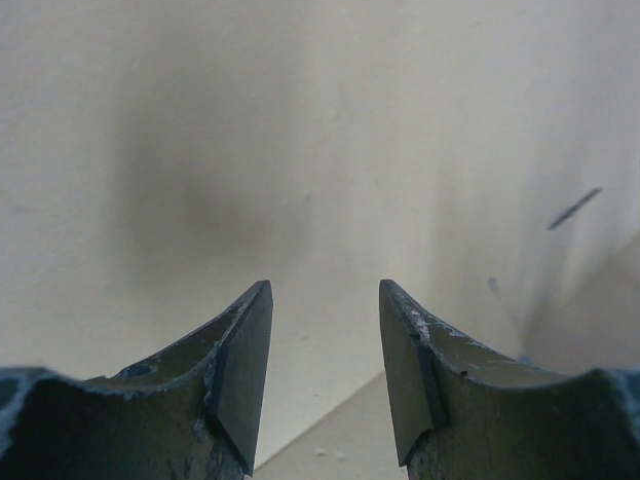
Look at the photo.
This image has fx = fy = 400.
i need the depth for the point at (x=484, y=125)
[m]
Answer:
around 0.225 meters
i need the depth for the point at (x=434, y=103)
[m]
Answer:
around 0.206 meters
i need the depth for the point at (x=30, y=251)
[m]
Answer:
around 0.139 meters
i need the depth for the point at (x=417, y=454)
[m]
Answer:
around 0.086 meters
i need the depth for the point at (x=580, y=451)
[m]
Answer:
around 0.035 meters
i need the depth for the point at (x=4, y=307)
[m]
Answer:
around 0.138 meters
